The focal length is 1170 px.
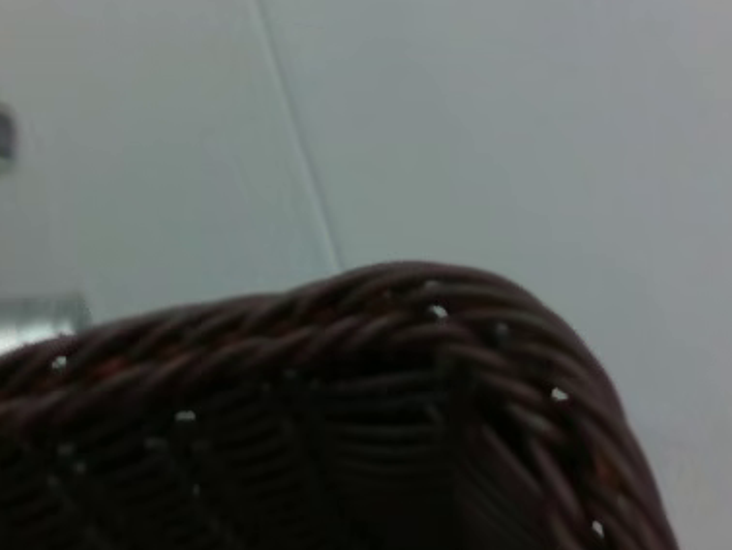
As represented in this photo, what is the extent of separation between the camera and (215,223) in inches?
28.28

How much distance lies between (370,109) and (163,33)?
0.584 feet

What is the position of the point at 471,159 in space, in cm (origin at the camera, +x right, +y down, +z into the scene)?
(5.2, -5.7, 58.2)

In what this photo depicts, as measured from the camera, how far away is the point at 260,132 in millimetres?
676

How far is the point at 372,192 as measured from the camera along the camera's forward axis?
2.057ft

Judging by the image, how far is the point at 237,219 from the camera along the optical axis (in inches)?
27.70

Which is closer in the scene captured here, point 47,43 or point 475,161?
point 475,161

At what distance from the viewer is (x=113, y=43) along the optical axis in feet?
2.499

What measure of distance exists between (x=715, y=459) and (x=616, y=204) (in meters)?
0.125

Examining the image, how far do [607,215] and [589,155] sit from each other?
0.095ft

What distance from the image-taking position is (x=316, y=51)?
632 mm

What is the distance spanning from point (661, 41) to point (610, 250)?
0.100 metres

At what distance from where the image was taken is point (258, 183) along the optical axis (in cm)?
68.4

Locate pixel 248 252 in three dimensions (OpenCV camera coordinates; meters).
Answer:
(-0.070, -0.013, 0.702)

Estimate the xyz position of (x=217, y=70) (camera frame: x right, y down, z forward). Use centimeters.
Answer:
(-8.8, -12.2, 69.2)

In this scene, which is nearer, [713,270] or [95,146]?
[713,270]

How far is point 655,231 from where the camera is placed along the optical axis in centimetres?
53.4

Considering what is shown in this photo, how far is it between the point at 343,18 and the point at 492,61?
0.096 metres

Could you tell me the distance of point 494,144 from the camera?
22.48 inches

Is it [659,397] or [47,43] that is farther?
[47,43]
